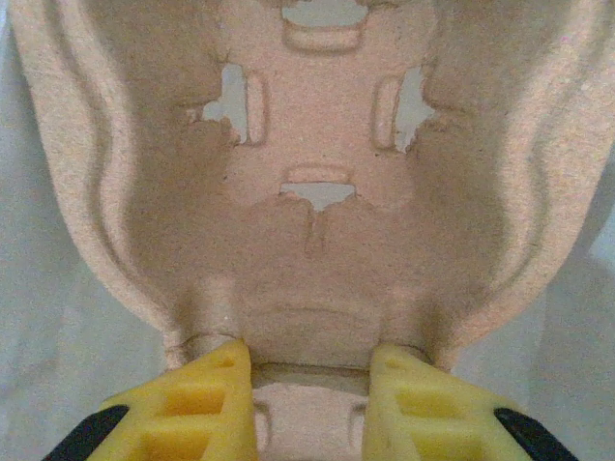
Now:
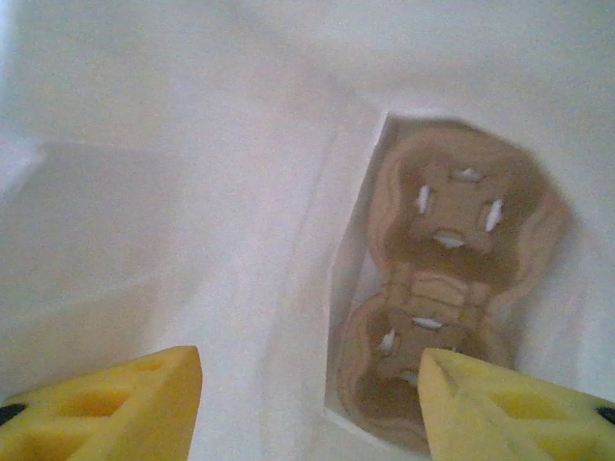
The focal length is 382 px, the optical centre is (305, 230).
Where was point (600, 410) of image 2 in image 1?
on the gripper
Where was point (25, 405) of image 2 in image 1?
on the gripper
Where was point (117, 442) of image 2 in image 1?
on the gripper
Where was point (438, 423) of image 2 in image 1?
on the gripper
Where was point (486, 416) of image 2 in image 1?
on the gripper
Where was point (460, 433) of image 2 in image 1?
on the gripper
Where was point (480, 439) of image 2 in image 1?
on the gripper
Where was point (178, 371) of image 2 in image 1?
on the gripper
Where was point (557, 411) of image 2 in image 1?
on the gripper
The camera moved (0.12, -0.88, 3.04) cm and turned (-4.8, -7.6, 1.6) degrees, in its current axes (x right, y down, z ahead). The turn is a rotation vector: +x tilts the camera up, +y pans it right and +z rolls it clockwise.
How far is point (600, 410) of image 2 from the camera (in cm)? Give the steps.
In image 1: it moves with the camera, so can't triangulate
Depth by eye ≈ 6.3 cm
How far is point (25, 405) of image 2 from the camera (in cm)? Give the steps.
In image 1: it moves with the camera, so can't triangulate
Depth by eye ≈ 6.5 cm
